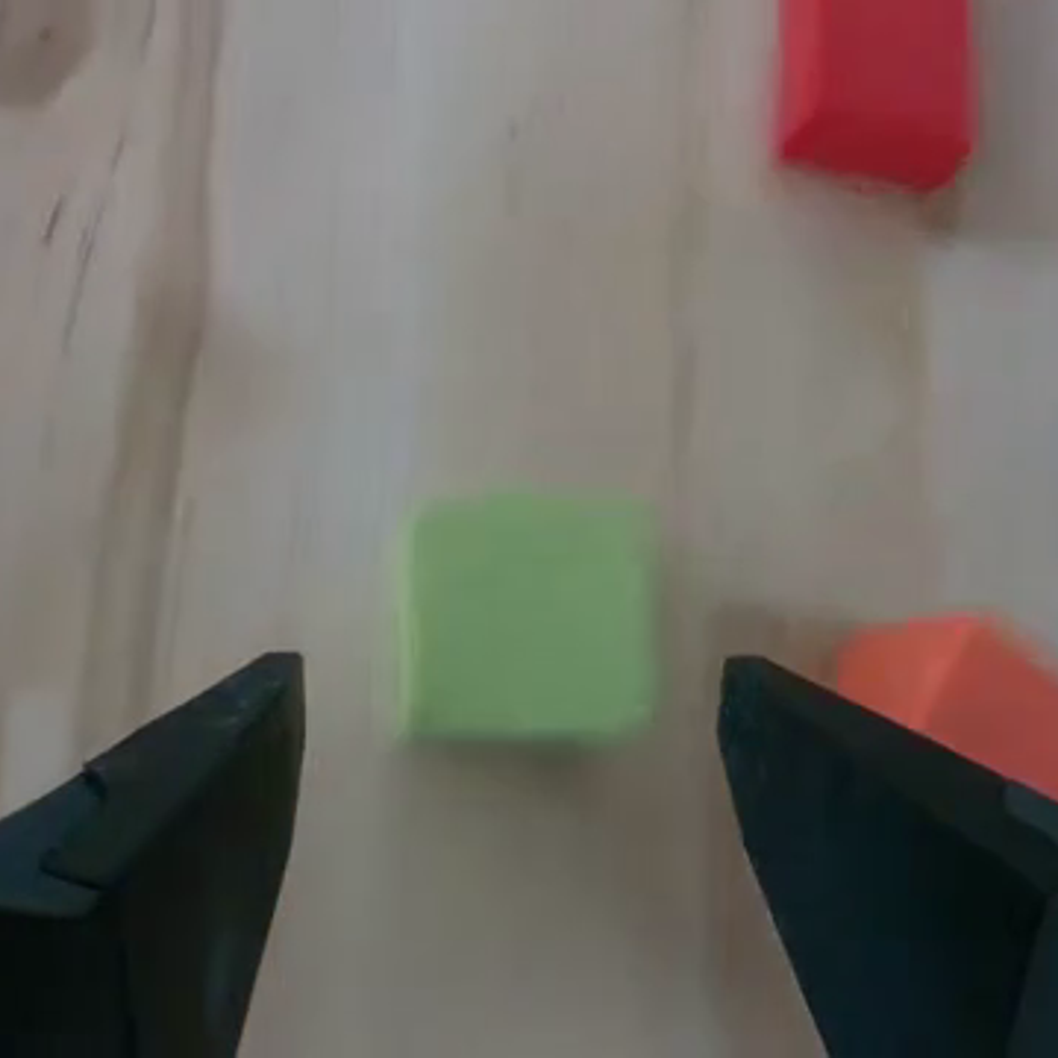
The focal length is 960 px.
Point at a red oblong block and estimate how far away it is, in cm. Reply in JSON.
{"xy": [880, 54], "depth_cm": 16.3}
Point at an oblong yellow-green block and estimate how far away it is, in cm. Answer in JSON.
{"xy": [571, 636], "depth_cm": 12.9}
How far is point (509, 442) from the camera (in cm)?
15.4
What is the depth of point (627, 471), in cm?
15.5
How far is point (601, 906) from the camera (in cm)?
14.0
